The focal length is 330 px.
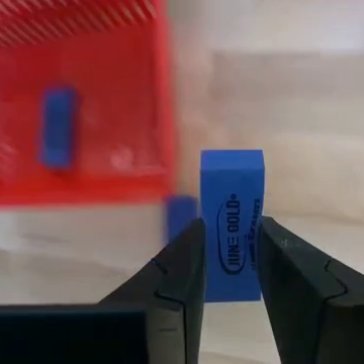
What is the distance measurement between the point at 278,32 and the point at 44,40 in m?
0.145

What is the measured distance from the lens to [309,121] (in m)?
0.178

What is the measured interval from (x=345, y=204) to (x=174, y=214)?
0.096 meters

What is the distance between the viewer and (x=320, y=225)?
0.179 metres

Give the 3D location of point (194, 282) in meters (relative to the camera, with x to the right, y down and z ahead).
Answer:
(0.003, 0.021, 0.071)

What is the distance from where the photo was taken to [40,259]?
22.9cm

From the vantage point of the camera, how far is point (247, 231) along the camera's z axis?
10.4cm

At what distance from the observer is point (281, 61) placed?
18.0 cm

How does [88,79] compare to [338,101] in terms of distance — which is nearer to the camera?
[338,101]

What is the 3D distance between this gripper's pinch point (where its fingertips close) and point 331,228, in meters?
0.095

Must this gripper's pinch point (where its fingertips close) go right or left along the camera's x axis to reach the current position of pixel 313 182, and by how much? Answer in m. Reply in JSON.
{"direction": "right", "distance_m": 0.054}

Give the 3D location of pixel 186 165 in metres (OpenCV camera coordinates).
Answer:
(0.003, -0.010, 0.198)

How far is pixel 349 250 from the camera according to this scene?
17.6cm

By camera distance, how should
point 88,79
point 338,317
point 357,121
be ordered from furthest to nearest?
point 88,79 → point 357,121 → point 338,317

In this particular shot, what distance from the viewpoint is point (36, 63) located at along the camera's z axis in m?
0.218

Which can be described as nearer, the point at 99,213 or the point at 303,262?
the point at 303,262

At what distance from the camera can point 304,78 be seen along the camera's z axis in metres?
0.177

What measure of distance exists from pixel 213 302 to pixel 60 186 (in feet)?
0.444

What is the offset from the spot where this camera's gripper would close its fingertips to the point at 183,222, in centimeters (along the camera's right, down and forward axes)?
(-1.7, 0.6, 8.8)

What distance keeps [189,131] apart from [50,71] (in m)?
0.099

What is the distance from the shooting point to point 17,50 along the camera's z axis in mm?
221

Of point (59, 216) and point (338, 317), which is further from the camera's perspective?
point (59, 216)

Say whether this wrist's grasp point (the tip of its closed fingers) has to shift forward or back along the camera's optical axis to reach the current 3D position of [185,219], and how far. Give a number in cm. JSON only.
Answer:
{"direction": "forward", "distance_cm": 8.7}

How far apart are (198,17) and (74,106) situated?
93mm

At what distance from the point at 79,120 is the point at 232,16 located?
11.2cm

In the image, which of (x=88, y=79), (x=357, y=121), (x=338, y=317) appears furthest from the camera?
(x=88, y=79)

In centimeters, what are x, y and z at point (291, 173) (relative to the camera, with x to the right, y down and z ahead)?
(6.2, -0.5, 18.2)
